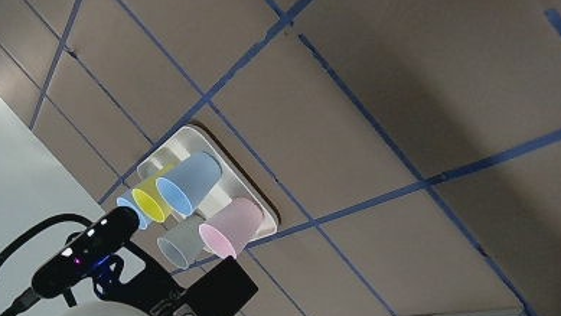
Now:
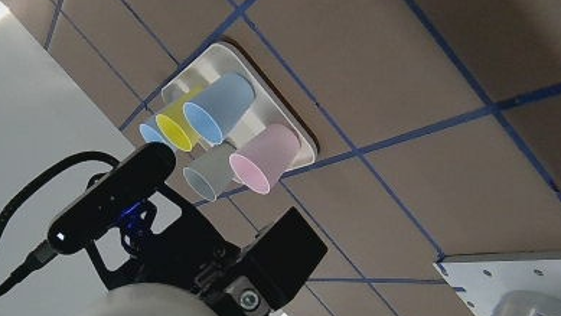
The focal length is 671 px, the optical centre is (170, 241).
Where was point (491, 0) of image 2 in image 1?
[413, 93]
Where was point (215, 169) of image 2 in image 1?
[186, 239]
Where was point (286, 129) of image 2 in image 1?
[250, 202]
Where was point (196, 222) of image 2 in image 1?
[158, 274]
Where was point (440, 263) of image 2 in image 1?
out of view
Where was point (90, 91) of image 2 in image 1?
[71, 167]
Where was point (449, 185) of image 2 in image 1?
[394, 252]
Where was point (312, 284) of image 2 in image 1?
out of view
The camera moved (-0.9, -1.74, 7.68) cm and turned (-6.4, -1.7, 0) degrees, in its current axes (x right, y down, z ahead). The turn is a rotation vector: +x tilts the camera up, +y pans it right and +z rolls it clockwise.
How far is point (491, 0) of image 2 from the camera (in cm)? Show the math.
Same point in image 1: (413, 93)
Lens distortion: small
Without the rotation = (413, 93) rotated by (6.4, 1.7, 0) degrees = (444, 10)
Shift in x = 444 - 491 = -47 px
Pixels from centre = 444 - 170 = 274 px
Depth = (focal length * move right - pixels from centre * move ahead) / shift = (671 * (-0.9) - 274 * 7.68) / (-47) = (-603.9 - 2104.32) / (-47) = -2708.22 / (-47) = 57.6 cm
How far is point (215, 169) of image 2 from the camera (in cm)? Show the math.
Same point in image 1: (186, 239)
Lens distortion: small
Without the rotation = (186, 239) rotated by (6.4, 1.7, 0) degrees = (206, 164)
Shift in x = 206 - 215 = -9 px, too small to triangulate
Estimated depth ~ 112.9 cm
